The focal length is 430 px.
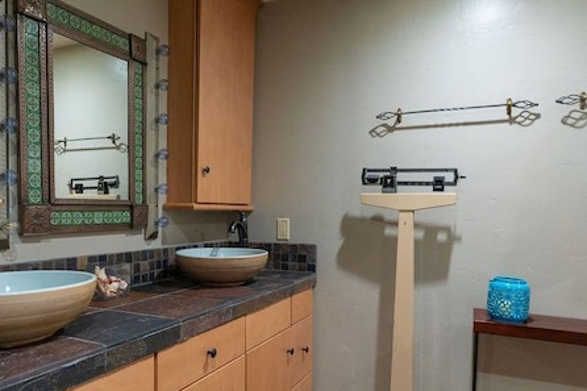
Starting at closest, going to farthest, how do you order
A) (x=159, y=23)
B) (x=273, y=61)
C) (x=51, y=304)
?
1. (x=51, y=304)
2. (x=159, y=23)
3. (x=273, y=61)

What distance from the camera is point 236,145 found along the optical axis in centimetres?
224

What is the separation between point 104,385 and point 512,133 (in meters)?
1.88

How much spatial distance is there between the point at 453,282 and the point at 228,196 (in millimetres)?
1151

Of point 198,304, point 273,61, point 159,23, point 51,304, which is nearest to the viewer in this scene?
point 51,304

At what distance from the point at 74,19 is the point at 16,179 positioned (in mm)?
637

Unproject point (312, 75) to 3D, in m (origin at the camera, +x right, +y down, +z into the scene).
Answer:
(0.09, -0.63, 2.35)

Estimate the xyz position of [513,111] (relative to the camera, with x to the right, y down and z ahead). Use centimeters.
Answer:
(95, -36, 199)

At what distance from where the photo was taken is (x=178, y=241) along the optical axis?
2034 millimetres

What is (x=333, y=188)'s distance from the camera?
228 cm

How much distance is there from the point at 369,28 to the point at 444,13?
342 millimetres

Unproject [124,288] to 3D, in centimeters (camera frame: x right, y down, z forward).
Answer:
(-63, 35, 153)

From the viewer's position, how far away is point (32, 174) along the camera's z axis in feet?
4.47

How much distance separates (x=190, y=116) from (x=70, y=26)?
59 cm

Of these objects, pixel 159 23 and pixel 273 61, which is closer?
pixel 159 23

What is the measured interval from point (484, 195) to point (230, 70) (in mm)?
1343

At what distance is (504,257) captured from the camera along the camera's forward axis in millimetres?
1976

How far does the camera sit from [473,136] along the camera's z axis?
2047mm

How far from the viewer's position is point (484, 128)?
79.9 inches

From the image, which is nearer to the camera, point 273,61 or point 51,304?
point 51,304

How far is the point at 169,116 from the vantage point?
1981 mm

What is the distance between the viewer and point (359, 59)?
2263mm

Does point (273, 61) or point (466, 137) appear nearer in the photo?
point (466, 137)
